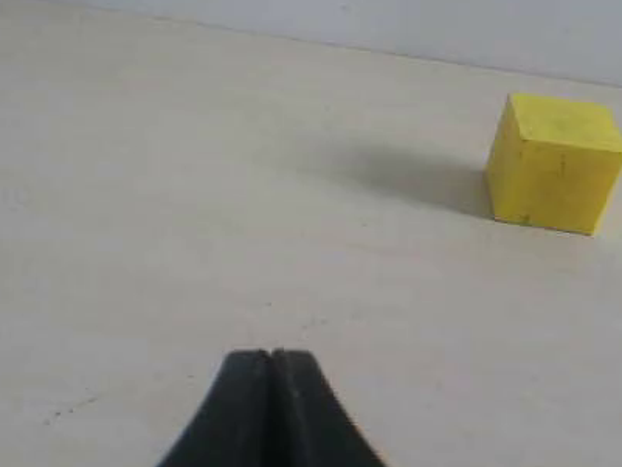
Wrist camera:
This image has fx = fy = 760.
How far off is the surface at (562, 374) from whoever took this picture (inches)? About 15.0in.
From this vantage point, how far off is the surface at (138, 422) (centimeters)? About 32.3cm.
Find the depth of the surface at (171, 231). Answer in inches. About 16.9in.
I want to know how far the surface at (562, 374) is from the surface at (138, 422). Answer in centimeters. About 20.3cm.
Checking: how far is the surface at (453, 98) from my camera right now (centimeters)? About 62.0cm.
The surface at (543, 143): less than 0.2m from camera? No.
